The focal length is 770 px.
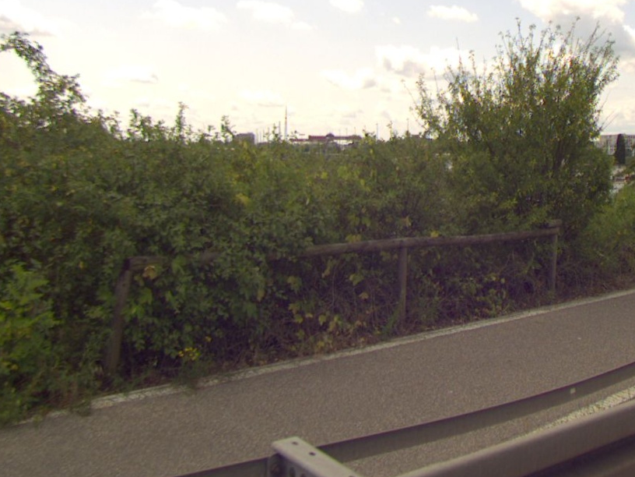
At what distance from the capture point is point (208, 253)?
5.09 meters

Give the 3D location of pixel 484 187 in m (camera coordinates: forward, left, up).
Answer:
(8.47, -1.87, 0.54)

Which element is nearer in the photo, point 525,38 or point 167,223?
point 167,223

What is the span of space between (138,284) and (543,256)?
15.6 feet

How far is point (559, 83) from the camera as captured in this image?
27.2 feet

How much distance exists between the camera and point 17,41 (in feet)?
21.5

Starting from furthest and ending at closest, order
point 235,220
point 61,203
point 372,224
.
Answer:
1. point 372,224
2. point 235,220
3. point 61,203

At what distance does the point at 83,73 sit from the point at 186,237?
2.30 m

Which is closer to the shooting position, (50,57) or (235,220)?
(235,220)

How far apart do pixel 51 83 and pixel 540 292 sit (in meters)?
5.03

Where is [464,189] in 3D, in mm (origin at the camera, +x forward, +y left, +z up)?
(7849, -1534, 481)

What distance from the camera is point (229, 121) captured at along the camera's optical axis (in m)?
6.03

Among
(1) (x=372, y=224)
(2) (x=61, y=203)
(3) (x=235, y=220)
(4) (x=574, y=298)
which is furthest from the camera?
(4) (x=574, y=298)

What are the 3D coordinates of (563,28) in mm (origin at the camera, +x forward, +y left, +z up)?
(8989, -2994, 2442)

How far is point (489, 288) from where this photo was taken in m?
7.54

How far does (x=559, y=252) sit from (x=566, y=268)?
1.06 ft

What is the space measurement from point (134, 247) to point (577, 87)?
546 cm

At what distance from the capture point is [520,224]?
7.76m

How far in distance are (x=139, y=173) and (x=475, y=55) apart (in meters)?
4.06

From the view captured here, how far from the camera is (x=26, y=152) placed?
5.13 meters

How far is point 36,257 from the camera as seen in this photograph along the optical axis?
5.20m

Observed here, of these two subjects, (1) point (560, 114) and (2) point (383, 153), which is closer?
(2) point (383, 153)

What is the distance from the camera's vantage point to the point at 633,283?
903cm
